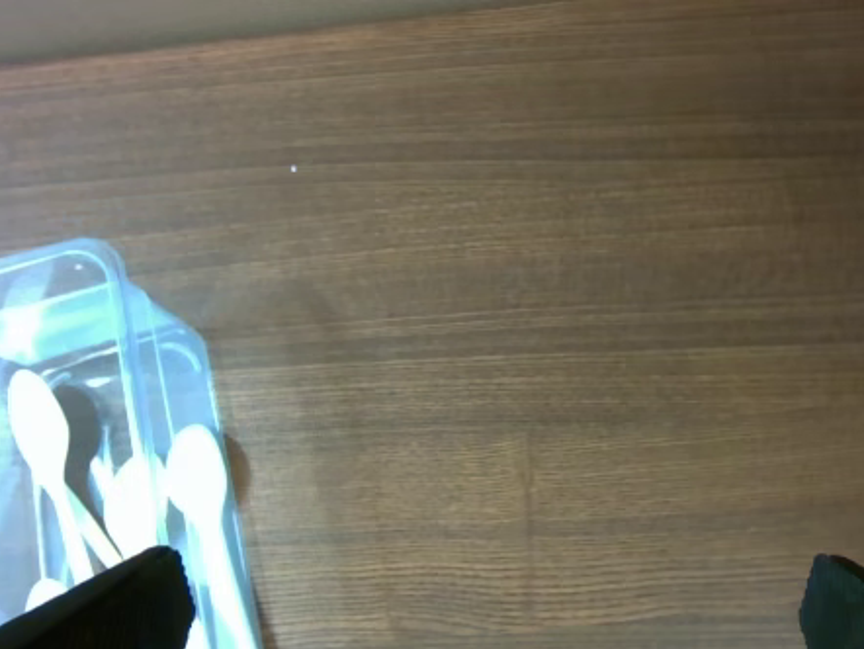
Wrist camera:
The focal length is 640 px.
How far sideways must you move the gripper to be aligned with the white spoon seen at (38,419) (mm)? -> 252 mm to the left
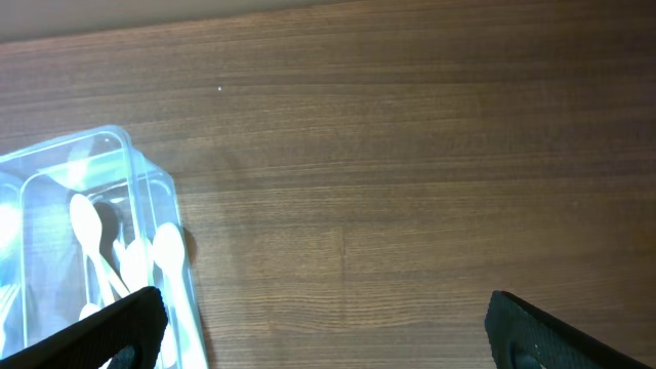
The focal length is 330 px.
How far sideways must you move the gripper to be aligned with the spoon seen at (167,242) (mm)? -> 164 mm to the left
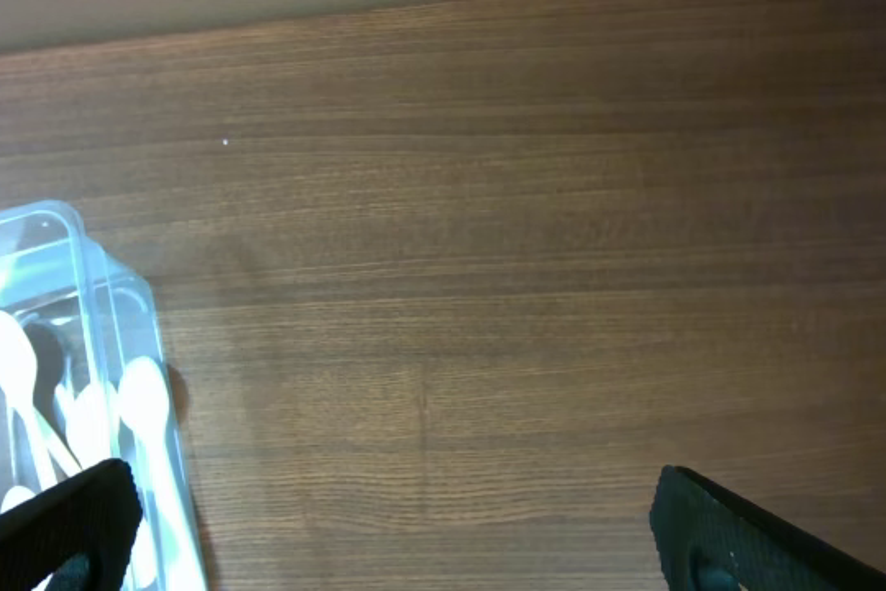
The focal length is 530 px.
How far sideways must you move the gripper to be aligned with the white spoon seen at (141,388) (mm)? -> 164 mm to the left
